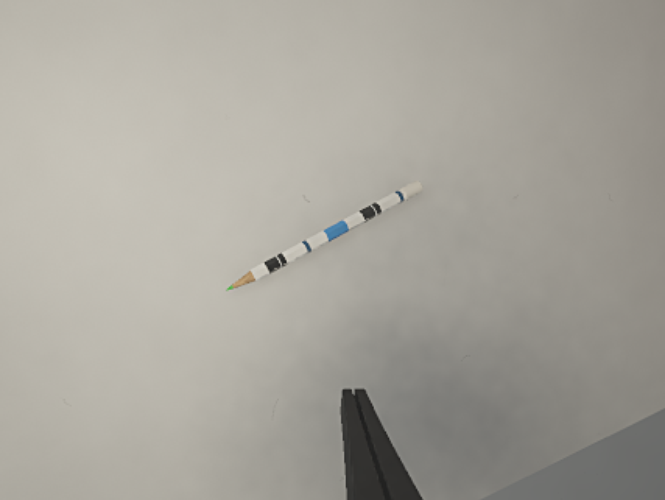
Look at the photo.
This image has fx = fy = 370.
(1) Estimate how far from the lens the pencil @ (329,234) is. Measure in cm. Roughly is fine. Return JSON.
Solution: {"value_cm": 21}
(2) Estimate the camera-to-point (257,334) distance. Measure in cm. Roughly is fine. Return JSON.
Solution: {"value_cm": 21}
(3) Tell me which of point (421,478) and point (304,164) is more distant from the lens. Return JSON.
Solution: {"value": "point (421,478)"}
